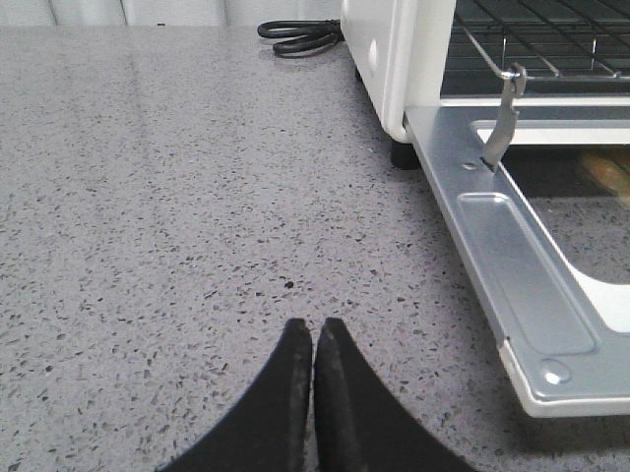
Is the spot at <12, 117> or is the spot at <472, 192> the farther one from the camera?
the spot at <12, 117>
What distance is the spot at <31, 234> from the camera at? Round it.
23 centimetres
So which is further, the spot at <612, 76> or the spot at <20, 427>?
the spot at <612, 76>
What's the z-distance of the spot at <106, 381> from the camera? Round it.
16 centimetres
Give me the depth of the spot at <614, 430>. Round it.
15 centimetres
